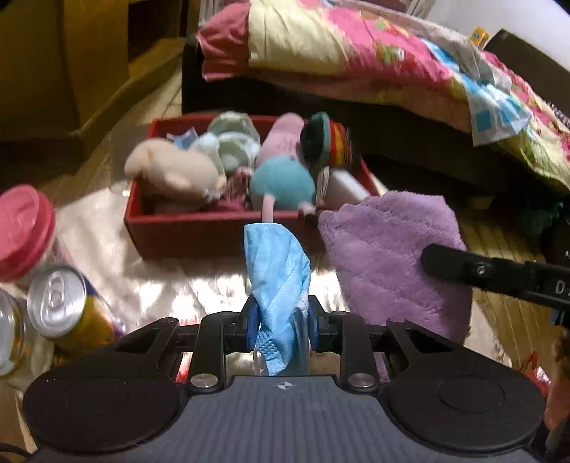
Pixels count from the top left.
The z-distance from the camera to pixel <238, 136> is three hundred twenty-two millimetres.
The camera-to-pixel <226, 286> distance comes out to two hundred eighty-four millimetres.
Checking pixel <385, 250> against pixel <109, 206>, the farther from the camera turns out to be pixel <109, 206>.
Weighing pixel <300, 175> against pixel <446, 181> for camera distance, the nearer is pixel <300, 175>.
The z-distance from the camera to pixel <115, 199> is three hundred six millimetres.
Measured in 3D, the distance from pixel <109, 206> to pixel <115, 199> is fourteen millimetres.
